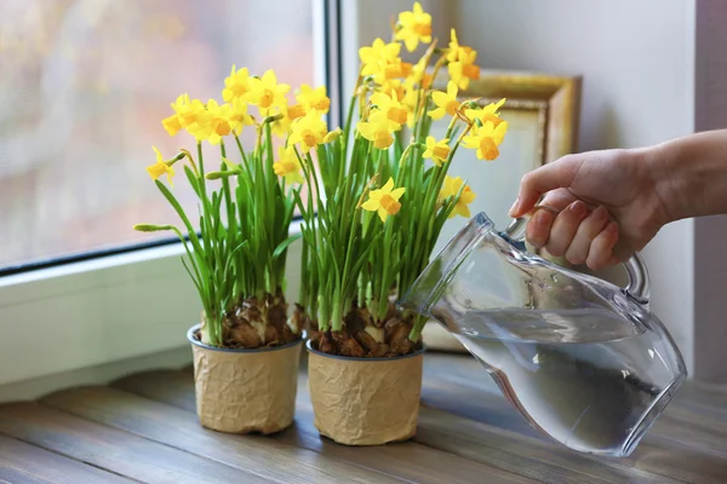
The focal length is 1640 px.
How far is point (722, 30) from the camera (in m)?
1.505
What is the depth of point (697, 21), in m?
1.500
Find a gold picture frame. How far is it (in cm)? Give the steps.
Pixel: (520, 148)
Edges: (425, 344), (544, 75)
Span in pixels = √((544 − 425)² + (344 − 75)²) = 294 px
Actual span ≈ 28.9 cm
Distance from the camera = focal length × actual span / span in pixels = 1640 × 28.9 / 294 = 161.2 cm
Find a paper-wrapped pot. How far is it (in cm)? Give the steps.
Pixel: (365, 397)
Edges: (310, 391), (418, 403)
Span in pixels = √((418 − 310)² + (403 − 391)²) = 109 px
Actual span ≈ 9.0 cm
Distance from the camera = focal length × actual span / span in pixels = 1640 × 9.0 / 109 = 135.4 cm
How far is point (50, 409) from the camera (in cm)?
144.5
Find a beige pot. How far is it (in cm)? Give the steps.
Pixel: (245, 386)
Edges: (194, 379), (295, 393)
Span in pixels = √((295 − 194)² + (393 − 379)²) = 102 px
Actual span ≈ 8.6 cm
Distance from the camera = focal length × actual span / span in pixels = 1640 × 8.6 / 102 = 138.3 cm
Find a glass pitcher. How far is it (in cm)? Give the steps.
Pixel: (554, 336)
Edges: (440, 254), (660, 412)
Span in pixels = √((660 − 440)² + (412 − 254)²) = 271 px
Actual span ≈ 20.8 cm
Distance from the camera = focal length × actual span / span in pixels = 1640 × 20.8 / 271 = 125.9 cm
